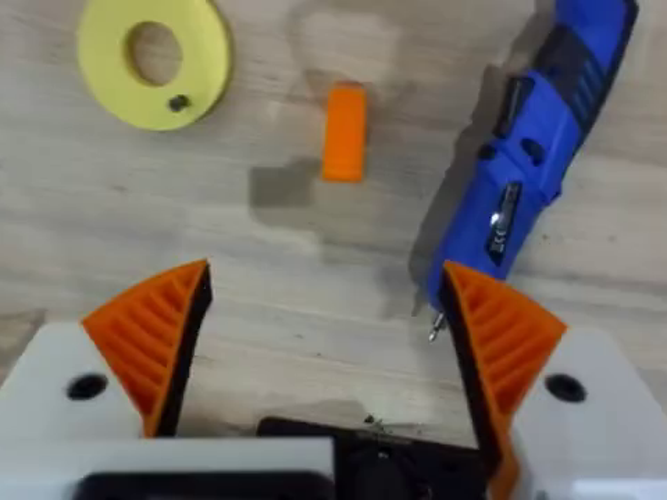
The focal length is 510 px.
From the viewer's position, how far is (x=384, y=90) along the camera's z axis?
0.316m

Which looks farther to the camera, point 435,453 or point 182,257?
point 435,453

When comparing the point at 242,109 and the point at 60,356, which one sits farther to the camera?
the point at 242,109

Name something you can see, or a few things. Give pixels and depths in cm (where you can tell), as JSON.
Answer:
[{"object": "screwdriver", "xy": [532, 147], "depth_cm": 29.0}, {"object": "yellow ring", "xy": [154, 59]}]

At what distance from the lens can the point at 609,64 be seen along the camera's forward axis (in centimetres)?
27.6

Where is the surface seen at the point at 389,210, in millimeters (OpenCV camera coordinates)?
(38, -27, 346)

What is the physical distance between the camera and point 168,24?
0.287 meters

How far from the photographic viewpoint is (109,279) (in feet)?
1.206

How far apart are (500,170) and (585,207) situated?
8.9cm

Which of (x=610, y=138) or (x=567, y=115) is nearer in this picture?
(x=567, y=115)

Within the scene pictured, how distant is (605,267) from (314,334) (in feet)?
0.690

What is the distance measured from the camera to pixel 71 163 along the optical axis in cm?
33.4

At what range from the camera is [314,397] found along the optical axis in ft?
1.339

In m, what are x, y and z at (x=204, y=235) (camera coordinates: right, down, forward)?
(-0.091, -0.010, 0.354)

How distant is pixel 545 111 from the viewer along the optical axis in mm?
284

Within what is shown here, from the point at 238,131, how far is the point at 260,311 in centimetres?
13.4

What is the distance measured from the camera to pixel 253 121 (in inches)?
12.74

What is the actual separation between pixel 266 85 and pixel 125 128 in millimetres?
97
